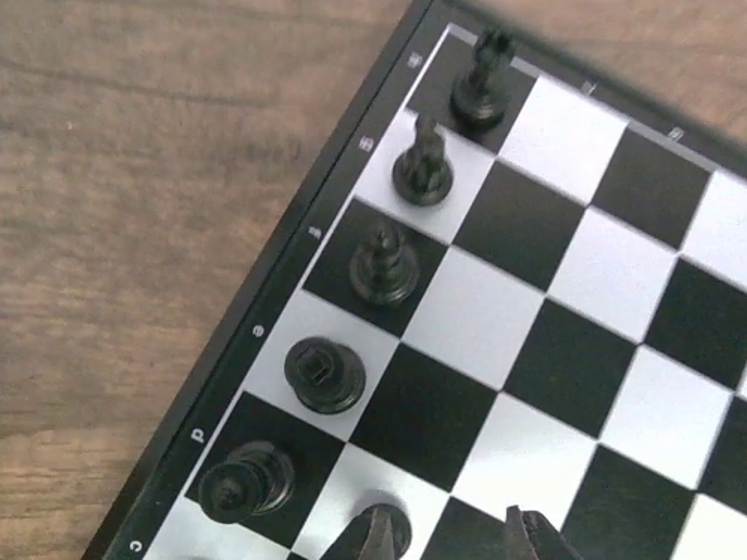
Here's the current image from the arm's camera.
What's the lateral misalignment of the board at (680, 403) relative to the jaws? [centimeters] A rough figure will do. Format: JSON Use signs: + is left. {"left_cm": -7}
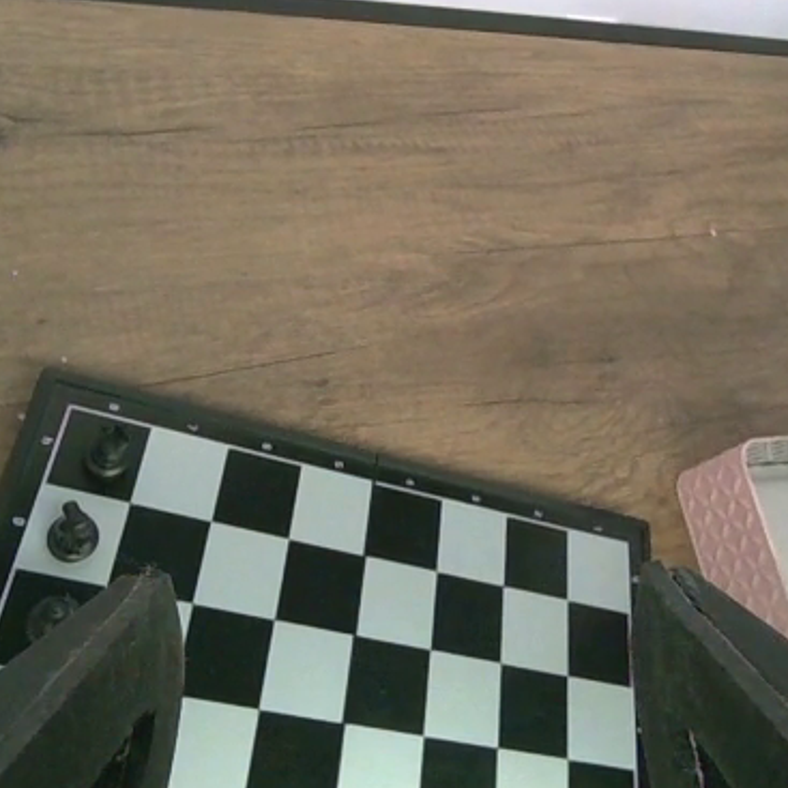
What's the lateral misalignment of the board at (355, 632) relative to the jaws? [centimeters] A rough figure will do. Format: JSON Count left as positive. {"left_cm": 2}
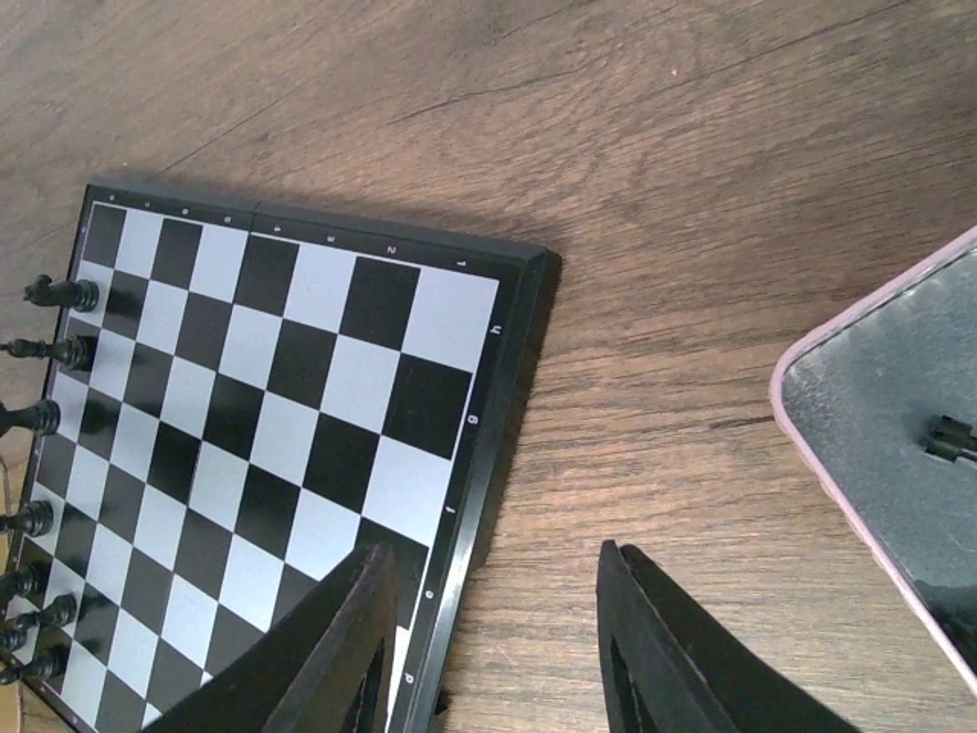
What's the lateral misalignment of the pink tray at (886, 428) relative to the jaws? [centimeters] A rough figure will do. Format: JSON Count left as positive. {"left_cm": -11}
